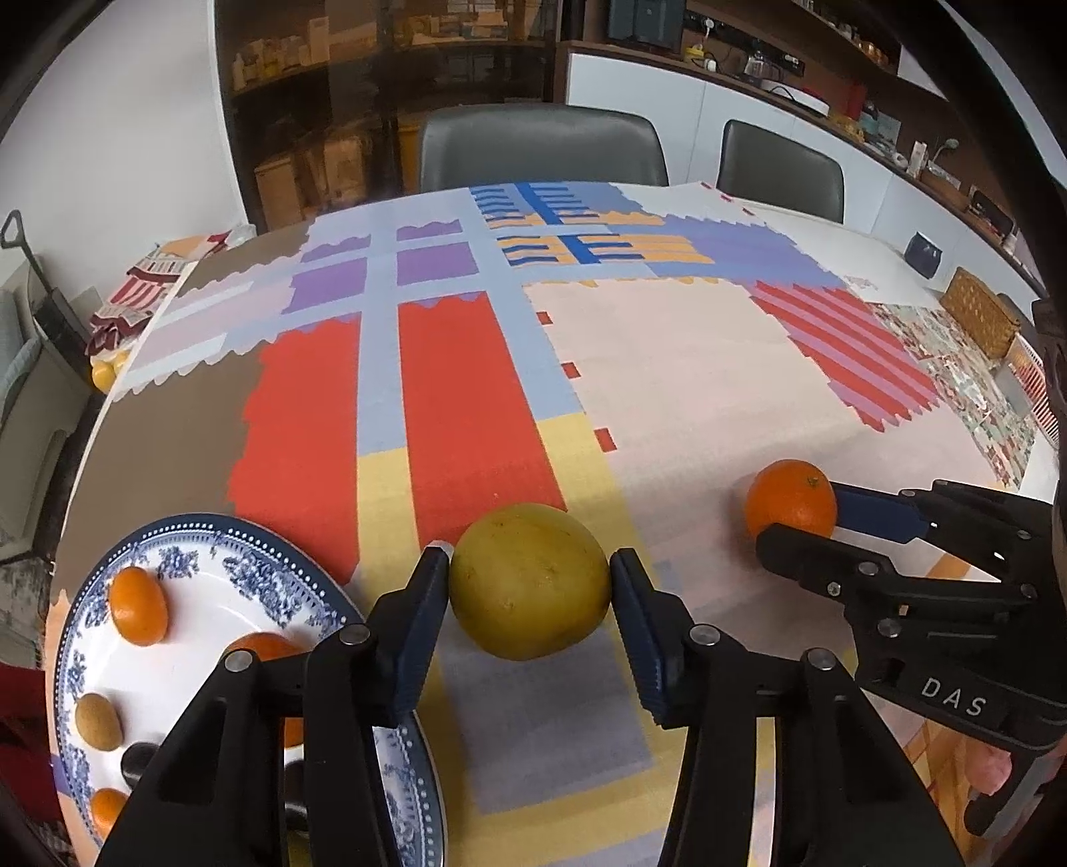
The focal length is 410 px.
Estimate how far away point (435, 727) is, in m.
0.115
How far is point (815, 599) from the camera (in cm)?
14.3
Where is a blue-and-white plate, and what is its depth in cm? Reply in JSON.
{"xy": [221, 524], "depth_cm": 13.9}
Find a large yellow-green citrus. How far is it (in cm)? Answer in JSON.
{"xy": [526, 593], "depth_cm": 10.1}
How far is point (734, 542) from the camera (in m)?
0.161
